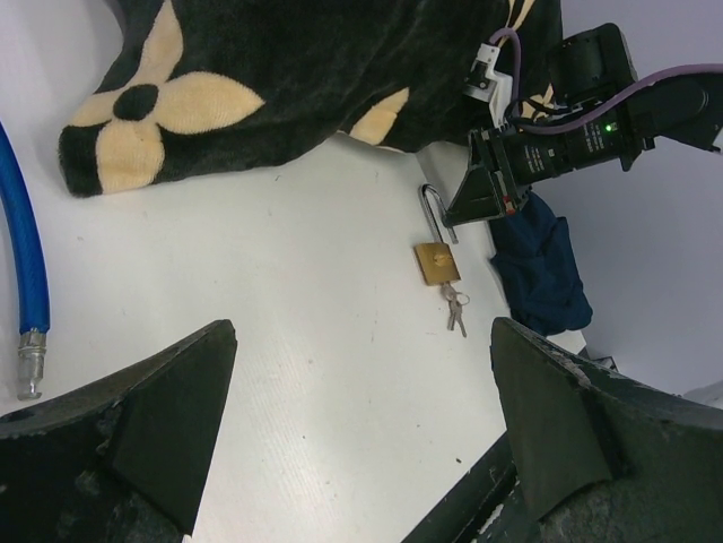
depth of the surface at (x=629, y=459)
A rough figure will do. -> approx. 0.07 m
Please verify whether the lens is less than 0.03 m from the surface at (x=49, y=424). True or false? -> false
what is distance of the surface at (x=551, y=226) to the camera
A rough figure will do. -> approx. 0.69 m
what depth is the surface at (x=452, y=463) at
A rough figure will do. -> approx. 0.40 m
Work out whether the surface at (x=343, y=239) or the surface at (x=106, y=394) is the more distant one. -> the surface at (x=343, y=239)
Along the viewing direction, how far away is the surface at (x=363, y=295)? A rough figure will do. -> approx. 0.40 m
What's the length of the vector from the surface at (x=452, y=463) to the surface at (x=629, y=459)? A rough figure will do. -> approx. 0.36 m
